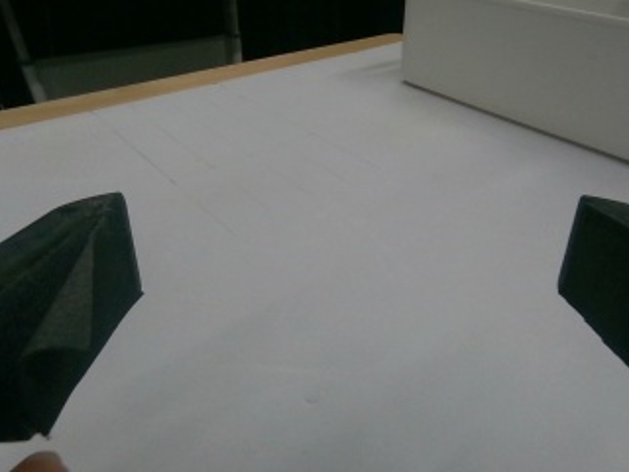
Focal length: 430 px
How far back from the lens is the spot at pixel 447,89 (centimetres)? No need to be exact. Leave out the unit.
41
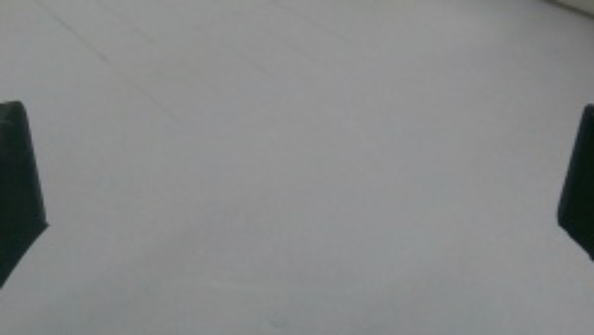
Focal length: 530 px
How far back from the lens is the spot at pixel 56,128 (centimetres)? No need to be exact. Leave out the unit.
23
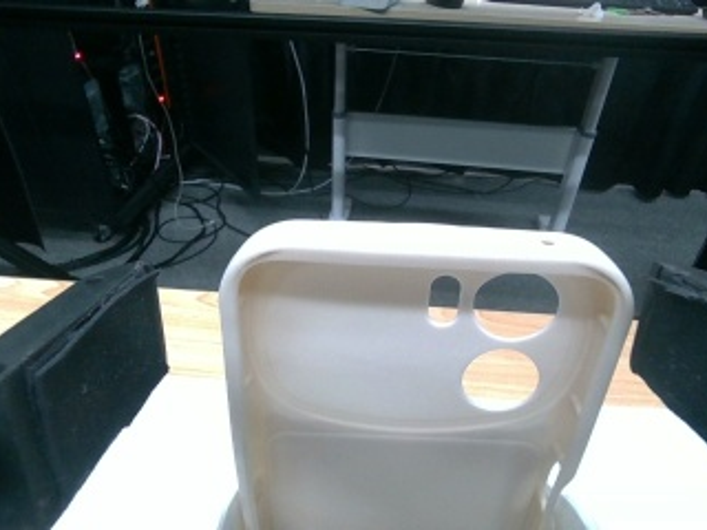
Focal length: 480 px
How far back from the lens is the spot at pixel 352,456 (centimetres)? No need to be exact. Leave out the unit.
10
